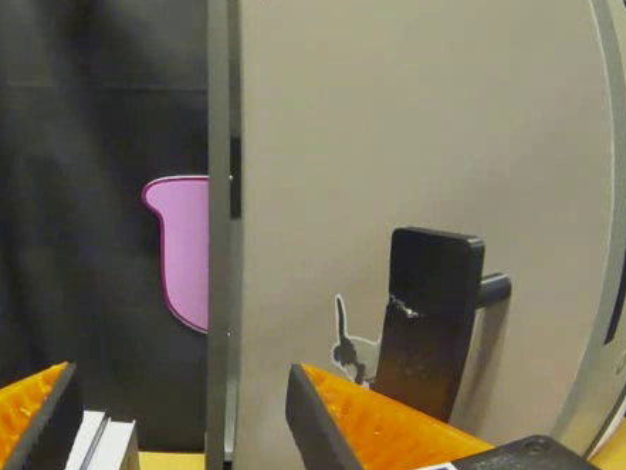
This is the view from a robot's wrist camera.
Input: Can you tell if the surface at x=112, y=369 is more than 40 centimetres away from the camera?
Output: yes
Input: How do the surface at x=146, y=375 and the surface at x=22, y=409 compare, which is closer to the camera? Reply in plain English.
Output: the surface at x=22, y=409
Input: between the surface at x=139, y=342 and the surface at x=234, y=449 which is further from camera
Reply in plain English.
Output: The surface at x=139, y=342 sits farther back.
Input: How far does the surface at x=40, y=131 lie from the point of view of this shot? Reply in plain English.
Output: 55.1 centimetres from the camera.
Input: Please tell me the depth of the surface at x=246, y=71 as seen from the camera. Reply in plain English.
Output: It's 28.5 centimetres away.
